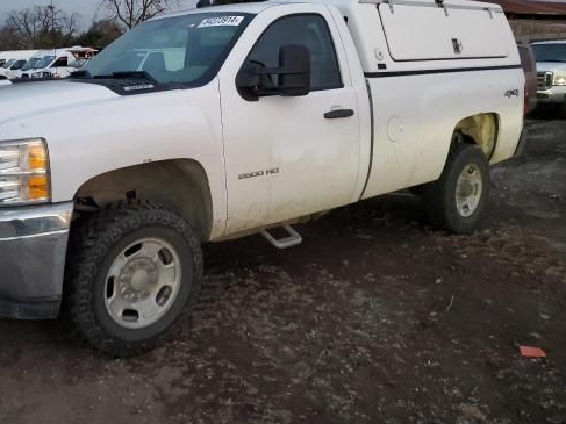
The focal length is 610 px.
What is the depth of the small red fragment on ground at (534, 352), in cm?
356.4
